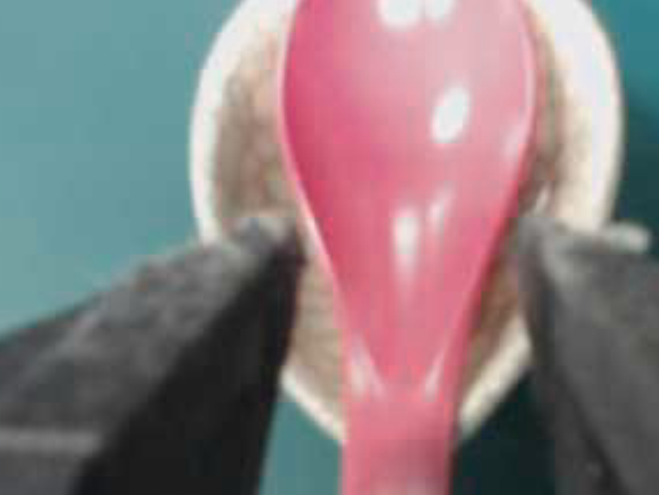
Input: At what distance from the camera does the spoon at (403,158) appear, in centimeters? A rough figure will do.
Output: 21 centimeters
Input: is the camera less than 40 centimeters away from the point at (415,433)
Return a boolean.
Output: true
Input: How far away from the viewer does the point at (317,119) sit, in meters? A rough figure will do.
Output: 0.22 meters
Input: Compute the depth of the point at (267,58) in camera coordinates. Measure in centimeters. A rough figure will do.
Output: 23 centimeters
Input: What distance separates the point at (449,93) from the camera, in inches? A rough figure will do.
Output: 8 inches
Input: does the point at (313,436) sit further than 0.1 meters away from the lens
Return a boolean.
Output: true
